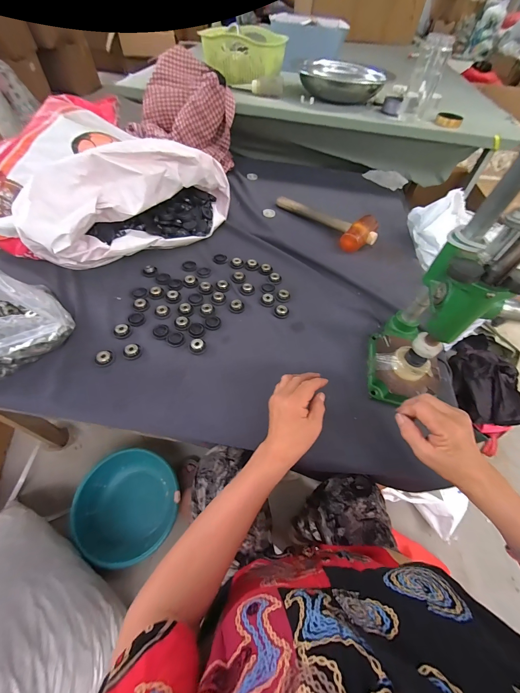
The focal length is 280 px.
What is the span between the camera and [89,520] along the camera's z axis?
72.4 cm

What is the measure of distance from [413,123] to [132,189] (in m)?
0.779

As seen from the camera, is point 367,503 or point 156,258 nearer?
point 367,503

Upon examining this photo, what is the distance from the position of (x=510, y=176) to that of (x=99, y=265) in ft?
2.374

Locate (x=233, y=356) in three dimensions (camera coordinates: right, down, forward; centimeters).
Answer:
(-5.0, 1.9, 51.5)

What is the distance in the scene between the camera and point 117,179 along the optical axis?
53.0cm

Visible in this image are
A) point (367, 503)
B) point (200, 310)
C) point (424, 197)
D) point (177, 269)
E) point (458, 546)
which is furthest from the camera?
point (424, 197)

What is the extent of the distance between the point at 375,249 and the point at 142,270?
1.881ft

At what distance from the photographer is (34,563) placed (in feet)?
1.720

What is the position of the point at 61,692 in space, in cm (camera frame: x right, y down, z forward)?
(-31.7, 55.4, 44.1)

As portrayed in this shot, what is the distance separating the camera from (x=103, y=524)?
748 millimetres

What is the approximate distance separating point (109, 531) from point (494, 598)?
1002 mm

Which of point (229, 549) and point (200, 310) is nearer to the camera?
point (229, 549)

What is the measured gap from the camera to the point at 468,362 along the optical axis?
878 mm

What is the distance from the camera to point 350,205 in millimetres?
795

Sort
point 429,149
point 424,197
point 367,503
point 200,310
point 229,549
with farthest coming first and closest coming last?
point 424,197, point 429,149, point 200,310, point 367,503, point 229,549

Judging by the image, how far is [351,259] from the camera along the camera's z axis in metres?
0.687

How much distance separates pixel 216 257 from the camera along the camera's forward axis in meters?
0.663

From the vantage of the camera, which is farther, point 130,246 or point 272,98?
point 272,98

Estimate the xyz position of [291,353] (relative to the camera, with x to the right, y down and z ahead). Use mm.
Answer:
(59, 14, 518)

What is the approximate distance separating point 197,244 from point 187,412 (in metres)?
0.427

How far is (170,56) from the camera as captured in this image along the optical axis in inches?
29.33

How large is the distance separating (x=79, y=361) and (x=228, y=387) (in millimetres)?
266
